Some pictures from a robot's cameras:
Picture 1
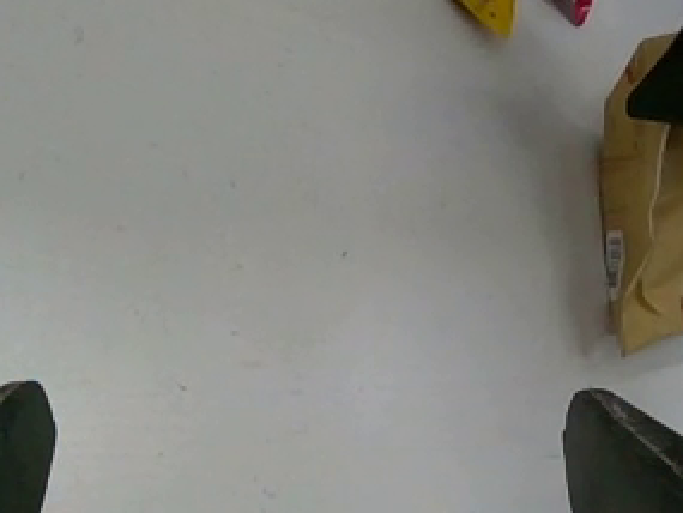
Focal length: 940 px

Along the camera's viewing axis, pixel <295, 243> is 43.7 cm out.
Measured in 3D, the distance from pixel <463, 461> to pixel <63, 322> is 21.6 cm.
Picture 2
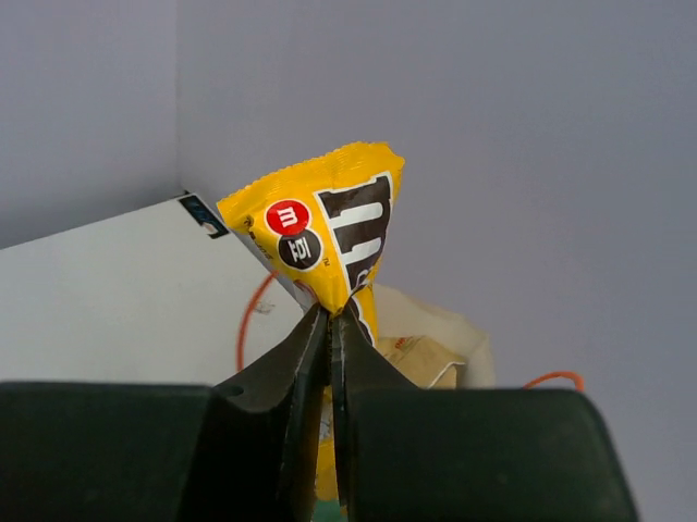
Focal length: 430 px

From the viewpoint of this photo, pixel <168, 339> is 55.1 cm away.
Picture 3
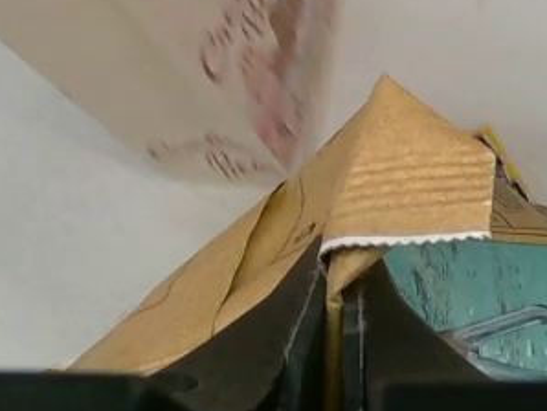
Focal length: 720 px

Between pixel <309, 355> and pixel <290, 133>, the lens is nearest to pixel <309, 355>.
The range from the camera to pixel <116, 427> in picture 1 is 34.7 cm.
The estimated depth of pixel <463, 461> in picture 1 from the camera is 46.5 cm.
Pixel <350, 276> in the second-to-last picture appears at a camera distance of 13.2 cm.
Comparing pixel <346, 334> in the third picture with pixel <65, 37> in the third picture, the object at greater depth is pixel <65, 37> in the third picture.
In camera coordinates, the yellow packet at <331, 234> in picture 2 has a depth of 12.9 cm.
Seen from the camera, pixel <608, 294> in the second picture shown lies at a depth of 34.5 cm.
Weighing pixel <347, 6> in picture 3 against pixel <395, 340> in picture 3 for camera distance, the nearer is pixel <395, 340> in picture 3.
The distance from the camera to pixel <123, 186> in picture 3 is 56.4 cm.
